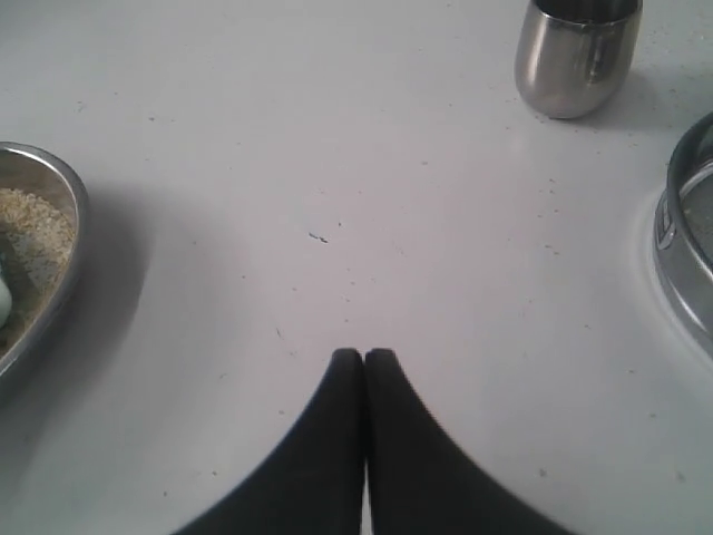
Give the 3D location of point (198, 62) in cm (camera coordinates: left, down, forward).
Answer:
(13.8, -15.9, 48.9)

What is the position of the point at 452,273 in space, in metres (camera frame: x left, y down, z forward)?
(-0.056, 0.018, 0.313)

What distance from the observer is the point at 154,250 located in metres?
0.344

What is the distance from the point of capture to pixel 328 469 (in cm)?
7.3

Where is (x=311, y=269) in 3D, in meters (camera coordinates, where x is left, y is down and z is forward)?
(0.026, 0.016, 0.324)

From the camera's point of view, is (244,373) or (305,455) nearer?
(305,455)

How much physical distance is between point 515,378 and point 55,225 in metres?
0.292

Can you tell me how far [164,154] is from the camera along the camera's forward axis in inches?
16.03

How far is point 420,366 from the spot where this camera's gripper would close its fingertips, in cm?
16.3

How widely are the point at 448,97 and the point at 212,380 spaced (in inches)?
10.78

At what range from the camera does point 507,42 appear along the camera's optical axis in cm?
46.6

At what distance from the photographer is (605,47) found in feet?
1.119

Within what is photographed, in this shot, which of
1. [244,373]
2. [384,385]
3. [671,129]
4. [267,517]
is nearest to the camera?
[267,517]

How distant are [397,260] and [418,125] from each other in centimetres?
12.9

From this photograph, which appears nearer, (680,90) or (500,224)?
(500,224)

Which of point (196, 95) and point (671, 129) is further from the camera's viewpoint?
point (196, 95)

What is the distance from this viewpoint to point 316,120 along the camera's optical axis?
1.375 feet

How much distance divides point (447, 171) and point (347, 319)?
0.133 metres

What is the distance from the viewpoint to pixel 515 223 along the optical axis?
1.098 ft

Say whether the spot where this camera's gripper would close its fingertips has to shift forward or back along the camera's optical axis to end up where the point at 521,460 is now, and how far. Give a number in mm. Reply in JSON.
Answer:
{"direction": "forward", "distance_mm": 123}

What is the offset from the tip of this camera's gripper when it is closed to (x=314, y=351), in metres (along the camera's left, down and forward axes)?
(0.023, 0.025, 0.167)

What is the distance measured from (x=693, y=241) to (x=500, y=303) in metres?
0.094

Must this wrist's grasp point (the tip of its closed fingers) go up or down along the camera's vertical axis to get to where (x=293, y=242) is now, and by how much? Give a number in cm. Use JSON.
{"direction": "up", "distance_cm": 3.2}

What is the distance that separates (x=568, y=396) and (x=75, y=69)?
483mm

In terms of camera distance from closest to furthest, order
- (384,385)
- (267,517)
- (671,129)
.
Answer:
(267,517)
(384,385)
(671,129)

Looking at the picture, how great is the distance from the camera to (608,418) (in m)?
0.252

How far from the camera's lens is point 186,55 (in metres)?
0.500
